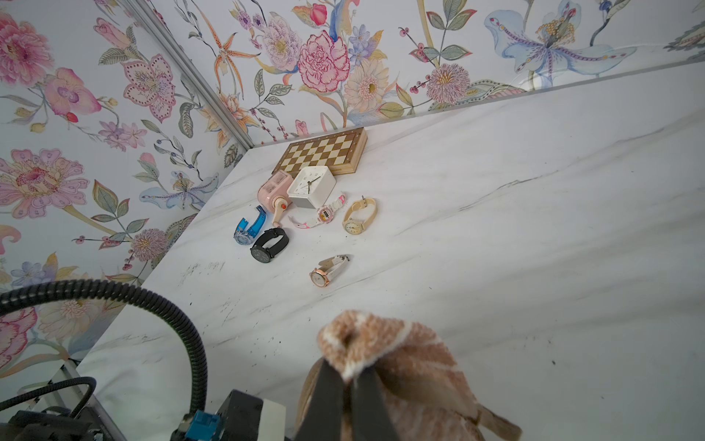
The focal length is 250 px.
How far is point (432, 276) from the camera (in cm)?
33.3
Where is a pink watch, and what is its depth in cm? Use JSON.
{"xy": [324, 216], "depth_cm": 48.2}
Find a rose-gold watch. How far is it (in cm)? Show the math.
Pixel: (321, 274)
Edge pixels: (314, 284), (340, 255)
Size in the image = √((340 - 314)² + (284 - 255)²) = 39 px
Actual size ≈ 6.1 cm
Depth = focal length × actual size / size in the image = 250 × 6.1 / 39 = 39.1 cm
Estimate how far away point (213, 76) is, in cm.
80.1
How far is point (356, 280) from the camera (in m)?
0.379
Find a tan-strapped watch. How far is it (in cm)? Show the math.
Pixel: (353, 225)
Edge pixels: (348, 232), (372, 198)
Size in the image = √((372 - 348)² + (232 - 198)²) = 42 px
Actual size ≈ 7.8 cm
Depth = focal length × actual size / size in the image = 250 × 7.8 / 42 = 46.4 cm
